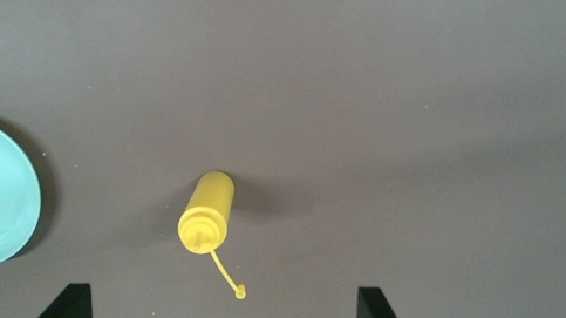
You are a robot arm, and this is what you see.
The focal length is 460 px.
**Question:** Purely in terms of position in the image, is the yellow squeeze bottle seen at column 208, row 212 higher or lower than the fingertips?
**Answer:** higher

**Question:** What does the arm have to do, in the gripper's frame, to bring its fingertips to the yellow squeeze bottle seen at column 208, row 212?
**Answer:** 1.4in to the left, 2.0in down and 10.8in forward

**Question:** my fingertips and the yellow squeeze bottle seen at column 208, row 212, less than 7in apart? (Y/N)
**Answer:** N

